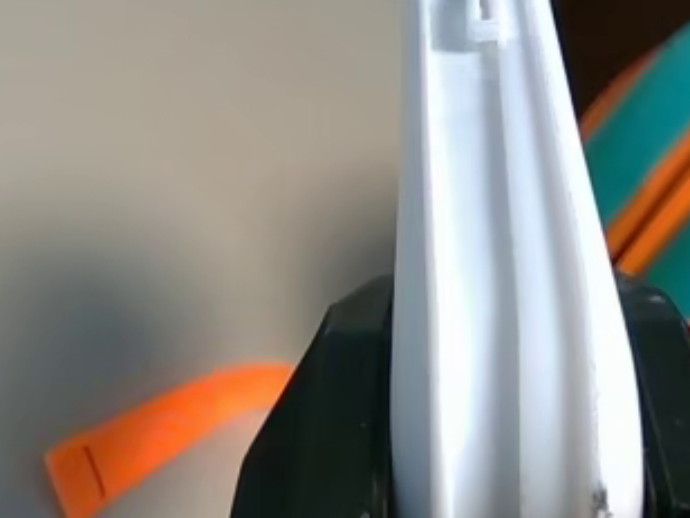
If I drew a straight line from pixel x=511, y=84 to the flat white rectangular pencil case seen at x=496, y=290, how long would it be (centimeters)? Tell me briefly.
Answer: I'd say 3.4cm.
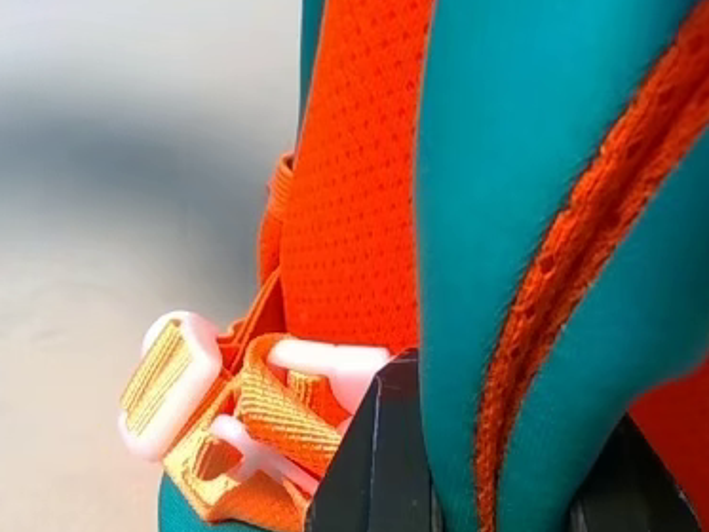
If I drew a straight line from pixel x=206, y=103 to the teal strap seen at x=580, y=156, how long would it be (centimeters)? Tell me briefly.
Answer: I'd say 38.9cm.
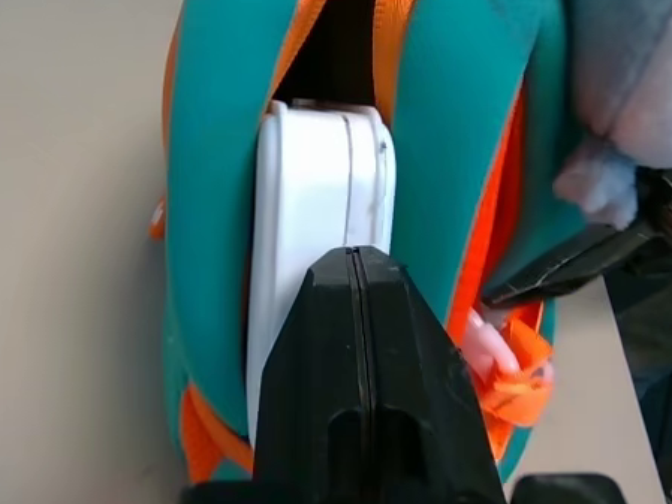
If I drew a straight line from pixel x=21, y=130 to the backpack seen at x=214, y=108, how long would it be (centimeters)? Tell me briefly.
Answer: I'd say 32.3cm.
